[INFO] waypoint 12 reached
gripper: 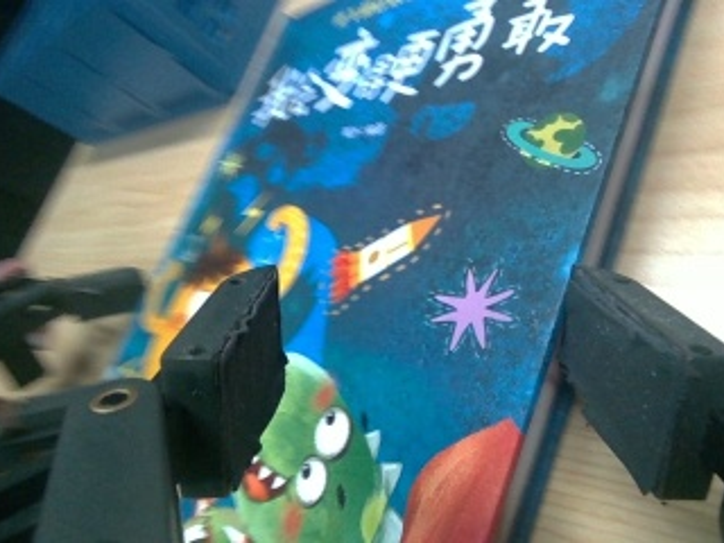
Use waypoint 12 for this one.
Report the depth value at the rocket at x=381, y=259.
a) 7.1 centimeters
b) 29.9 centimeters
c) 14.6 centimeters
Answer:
c) 14.6 centimeters
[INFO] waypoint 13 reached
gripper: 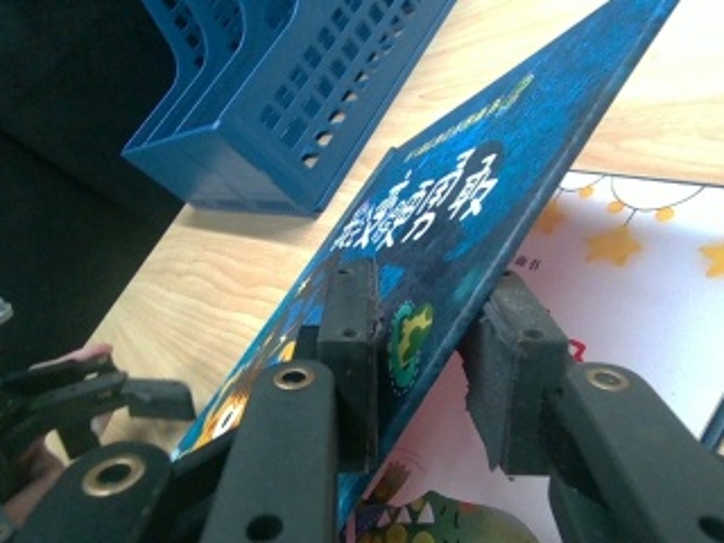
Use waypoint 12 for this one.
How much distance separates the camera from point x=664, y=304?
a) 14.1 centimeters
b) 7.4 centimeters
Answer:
b) 7.4 centimeters
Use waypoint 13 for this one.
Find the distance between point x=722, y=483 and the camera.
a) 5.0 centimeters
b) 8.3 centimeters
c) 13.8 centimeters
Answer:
a) 5.0 centimeters
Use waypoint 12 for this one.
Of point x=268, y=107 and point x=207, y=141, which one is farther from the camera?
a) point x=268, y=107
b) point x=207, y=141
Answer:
b) point x=207, y=141
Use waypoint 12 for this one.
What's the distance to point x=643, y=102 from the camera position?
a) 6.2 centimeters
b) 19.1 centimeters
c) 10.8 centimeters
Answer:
c) 10.8 centimeters
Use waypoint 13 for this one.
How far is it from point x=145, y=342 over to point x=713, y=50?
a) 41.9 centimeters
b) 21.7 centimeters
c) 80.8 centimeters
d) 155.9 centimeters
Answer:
a) 41.9 centimeters
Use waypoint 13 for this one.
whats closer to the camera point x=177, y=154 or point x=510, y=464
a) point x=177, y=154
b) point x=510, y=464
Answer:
b) point x=510, y=464
